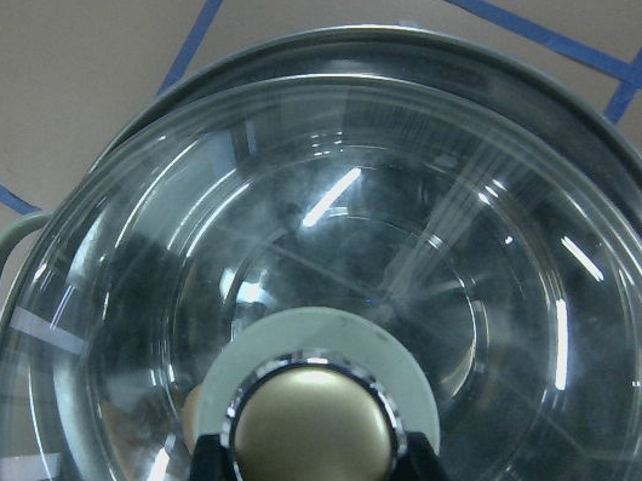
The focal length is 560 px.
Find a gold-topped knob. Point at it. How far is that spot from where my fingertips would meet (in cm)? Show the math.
Where the fingertips would meet: at (310, 465), depth ≈ 16.0 cm
Gold-topped knob: at (311, 436), depth ≈ 14.2 cm
Forward = object depth - fingertip depth = 14.2 - 16.0 = -1.8 cm
Right of the fingertips ≈ -0.1 cm
Down from the fingertips ≈ -1.4 cm
Total distance = √(forward² + right² + down²) = √((-1.8)² + (-0.1)² + (-1.4)²) = 2.3 cm
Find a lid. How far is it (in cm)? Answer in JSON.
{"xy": [170, 233], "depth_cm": 25.1}
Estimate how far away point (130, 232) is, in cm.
23.6
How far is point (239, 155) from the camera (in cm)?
24.0
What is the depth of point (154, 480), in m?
0.233
